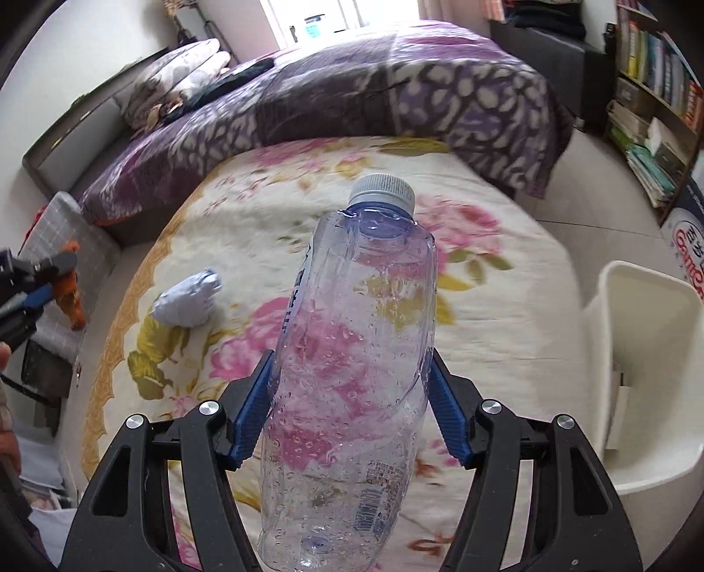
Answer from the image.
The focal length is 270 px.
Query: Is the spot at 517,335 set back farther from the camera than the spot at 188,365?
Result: No
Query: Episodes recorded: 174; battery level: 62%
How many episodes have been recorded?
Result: 174 episodes
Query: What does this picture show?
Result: It shows a gripper holding an empty plastic bottle above a flowery tablecloth in a bedroom.
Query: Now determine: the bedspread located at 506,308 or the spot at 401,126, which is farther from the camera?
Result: The spot at 401,126
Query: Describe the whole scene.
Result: A black gripper with blue pads holds an empty clear plastic bottle over a table with a floral tablecloth, where a crumpled white wad also lies. An open white bin stands to the right of the table. Behind it are a bed with a purple patterned cover and a shelf full of books.
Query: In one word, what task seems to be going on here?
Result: Tidying
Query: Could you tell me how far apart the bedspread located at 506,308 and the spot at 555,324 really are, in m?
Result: 0.047 m
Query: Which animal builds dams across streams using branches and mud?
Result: The beaver
